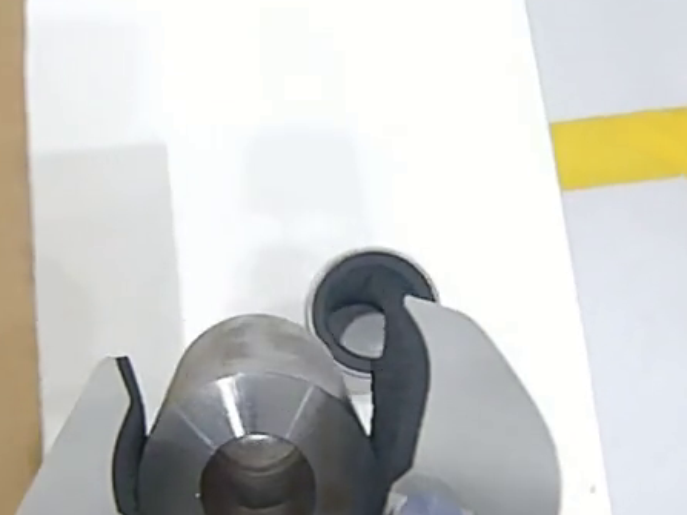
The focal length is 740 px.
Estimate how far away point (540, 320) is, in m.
0.345
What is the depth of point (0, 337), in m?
0.192
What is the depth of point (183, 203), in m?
0.361
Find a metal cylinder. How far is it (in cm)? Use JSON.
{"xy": [257, 477], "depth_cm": 11.4}
